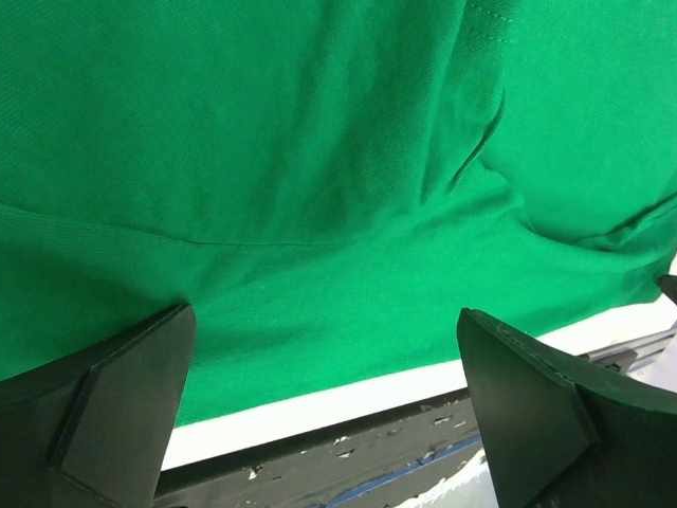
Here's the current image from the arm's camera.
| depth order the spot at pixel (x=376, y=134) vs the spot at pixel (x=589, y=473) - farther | the spot at pixel (x=376, y=134) |
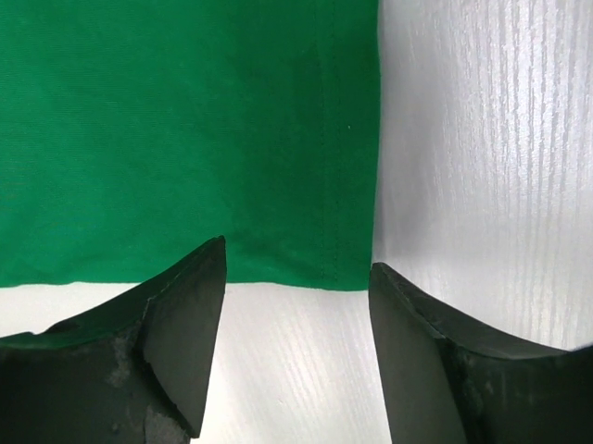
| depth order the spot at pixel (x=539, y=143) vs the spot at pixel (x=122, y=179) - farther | the spot at pixel (x=122, y=179) |
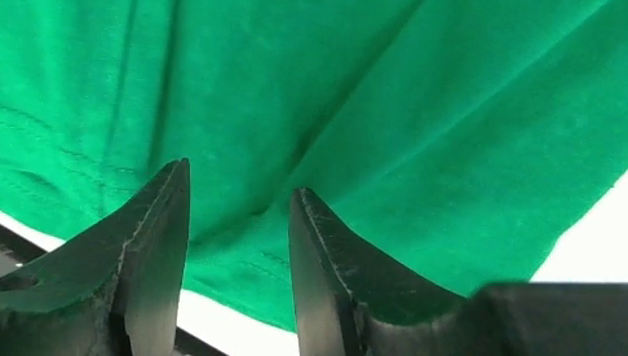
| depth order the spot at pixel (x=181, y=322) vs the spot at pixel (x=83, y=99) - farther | the spot at pixel (x=181, y=322) |
